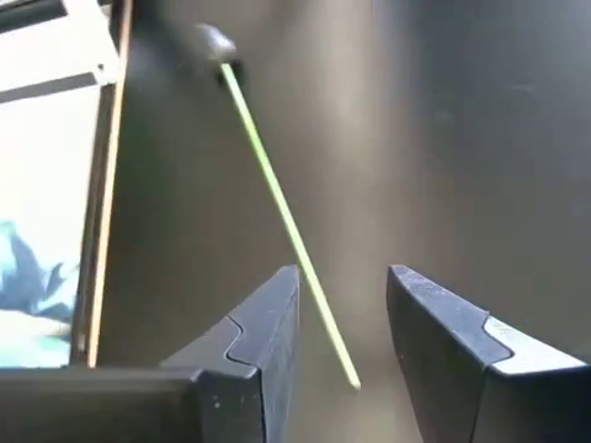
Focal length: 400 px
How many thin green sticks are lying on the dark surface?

Just one

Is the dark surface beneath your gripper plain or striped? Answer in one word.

Plain

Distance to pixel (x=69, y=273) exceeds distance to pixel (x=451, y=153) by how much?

6.6 cm

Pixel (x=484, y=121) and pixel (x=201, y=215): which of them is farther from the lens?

pixel (x=201, y=215)

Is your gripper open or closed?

It's open

